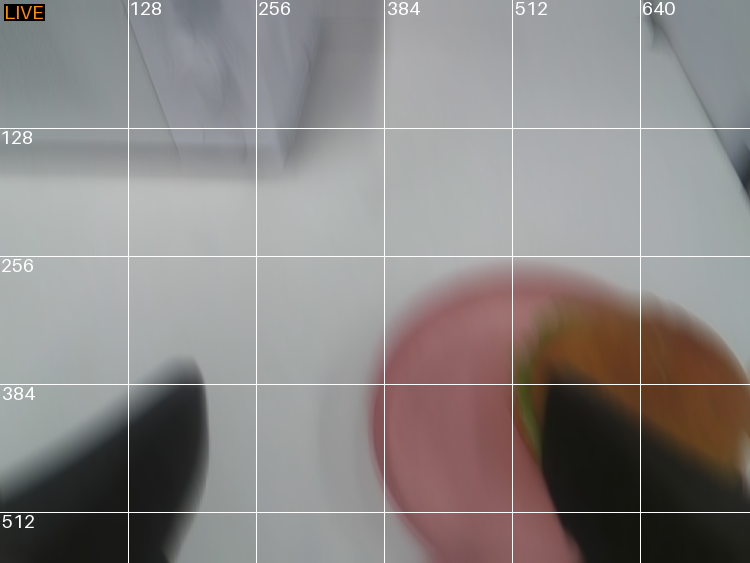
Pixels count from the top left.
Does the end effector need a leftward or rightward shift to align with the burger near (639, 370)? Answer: right
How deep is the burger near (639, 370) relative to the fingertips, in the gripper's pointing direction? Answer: around 14.2 centimeters
